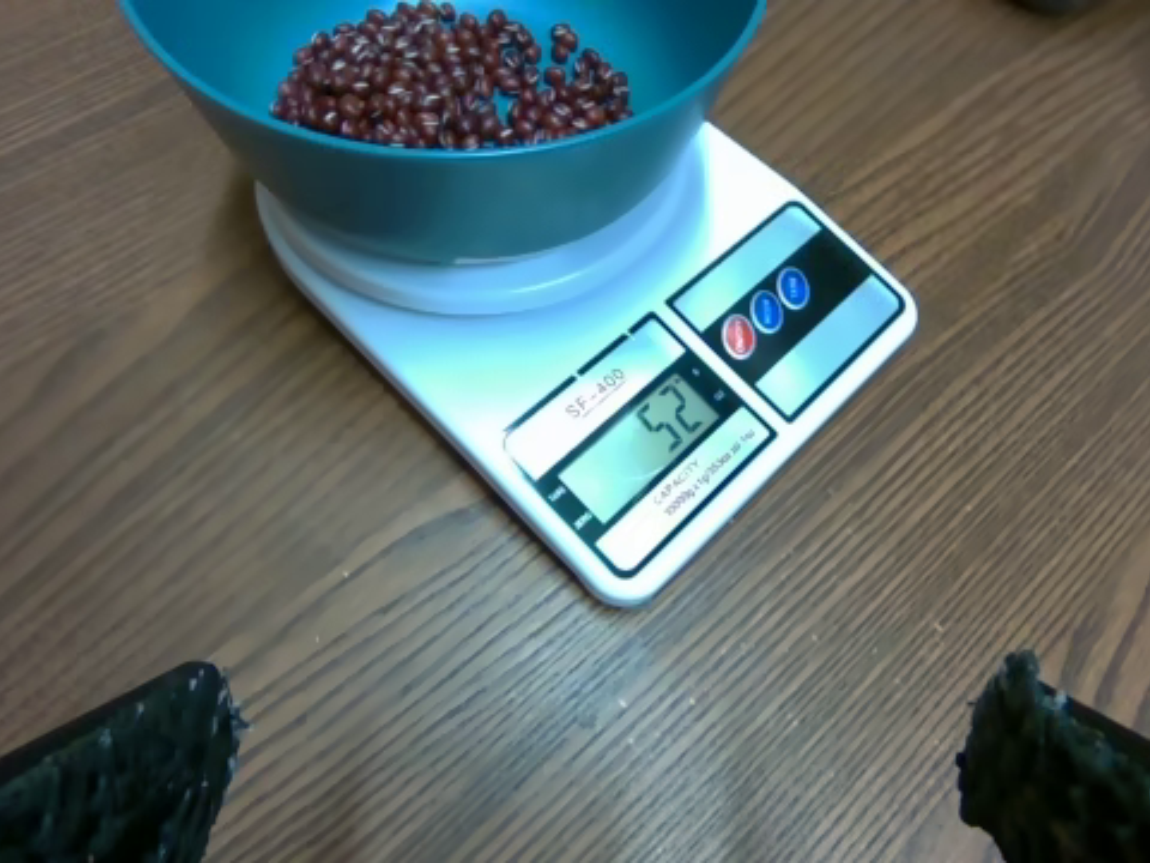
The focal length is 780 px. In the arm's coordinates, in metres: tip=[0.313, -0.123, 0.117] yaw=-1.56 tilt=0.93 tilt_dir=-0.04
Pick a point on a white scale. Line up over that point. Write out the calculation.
White scale: pixel (662, 444)
Spot straight below the gripper: (579, 776)
Gap right in the image ≈ 0.022 m
Gap up in the image ≈ 0.090 m
Image right, in the arm's axes = (cos(yaw), sin(yaw)) = (cos(-1.56), sin(-1.56)) = (0.011, -1.000)
Image up, in the arm's axes = (-sin(yaw), cos(yaw)) = (1.000, 0.011)
Move = gap right × image right + gap up × image up = 0.022 × (0.011, -1.000) + 0.090 × (1.000, 0.011) = (0.090, -0.021) m
New position = tip + move = (0.313, -0.123) + (0.090, -0.021) = (0.403, -0.144) m
Length of the move = √(0.090² + (-0.021)²) = 0.092 m
Already lined up (within 0.02 m)? 0.092 ≥ 0.02, so no
